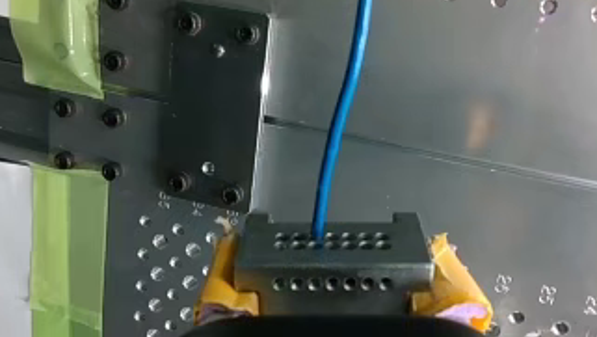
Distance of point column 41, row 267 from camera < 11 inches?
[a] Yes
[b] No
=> [b] No
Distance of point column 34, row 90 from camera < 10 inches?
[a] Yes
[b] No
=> [b] No
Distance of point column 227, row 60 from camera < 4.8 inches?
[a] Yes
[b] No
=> [b] No
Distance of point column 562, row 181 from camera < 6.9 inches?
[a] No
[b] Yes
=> [a] No
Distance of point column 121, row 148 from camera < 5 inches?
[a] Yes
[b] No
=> [b] No
